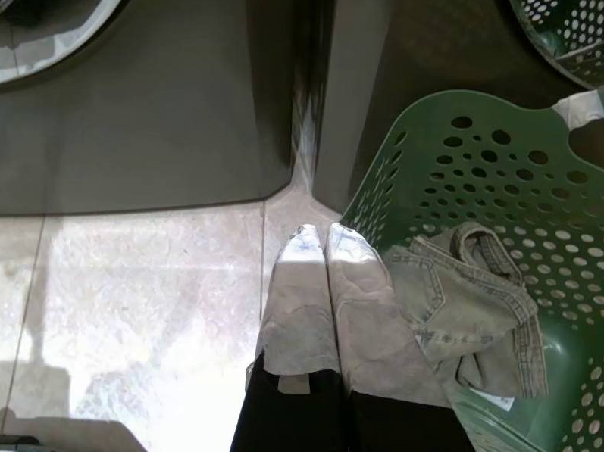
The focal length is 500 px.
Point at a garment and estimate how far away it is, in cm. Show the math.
Location: (467, 304)
Opposite edges: (435, 237), (513, 396)
Apparent size = √((513 - 435)² + (396 - 237)²) = 177 px
Actual size ≈ 21.8 cm
Distance = focal length · actual size / apparent size = 500 · 21.8 / 177 = 61.6 cm
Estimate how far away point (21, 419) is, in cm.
64.7
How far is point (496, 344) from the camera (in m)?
0.592
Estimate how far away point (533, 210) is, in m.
0.540
